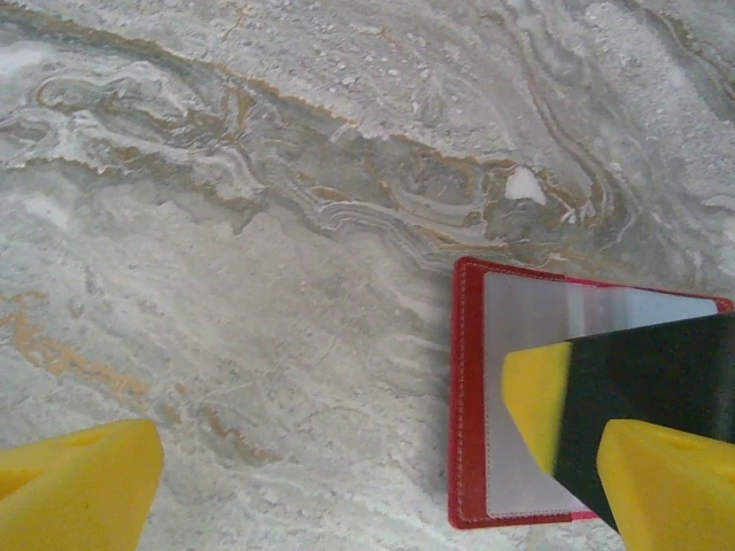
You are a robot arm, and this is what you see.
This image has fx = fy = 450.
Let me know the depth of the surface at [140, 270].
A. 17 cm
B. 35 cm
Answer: A.
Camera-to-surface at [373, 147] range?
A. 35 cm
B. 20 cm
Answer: B.
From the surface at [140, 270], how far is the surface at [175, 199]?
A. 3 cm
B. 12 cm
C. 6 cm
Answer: A.
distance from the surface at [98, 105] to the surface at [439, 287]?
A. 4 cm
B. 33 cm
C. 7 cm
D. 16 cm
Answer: D.
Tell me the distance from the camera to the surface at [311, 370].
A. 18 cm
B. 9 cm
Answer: A.
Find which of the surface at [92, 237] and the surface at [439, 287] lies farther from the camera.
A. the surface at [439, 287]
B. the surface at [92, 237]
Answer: A.
